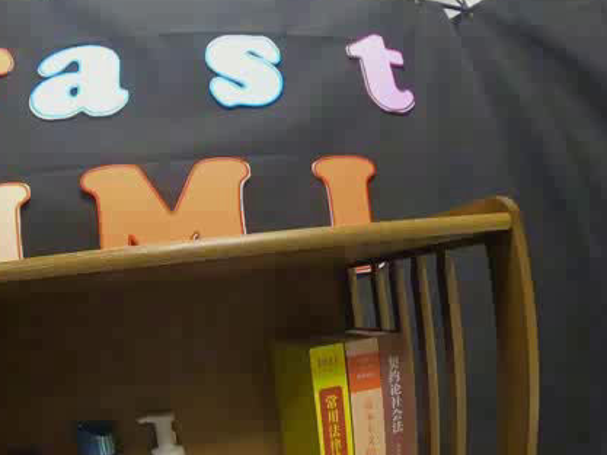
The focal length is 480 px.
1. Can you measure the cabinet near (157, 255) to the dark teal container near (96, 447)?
The dark teal container near (96, 447) lies at a distance from the cabinet near (157, 255) of about 38.6 centimetres.
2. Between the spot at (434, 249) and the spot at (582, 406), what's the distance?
The estimated distance from the spot at (582, 406) to the spot at (434, 249) is 111.7 centimetres.
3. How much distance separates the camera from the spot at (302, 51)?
Measured from the camera, the spot at (302, 51) is 136.9 centimetres away.
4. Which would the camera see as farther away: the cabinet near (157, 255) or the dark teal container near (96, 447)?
Of the cabinet near (157, 255) and the dark teal container near (96, 447), the camera is farther from the dark teal container.
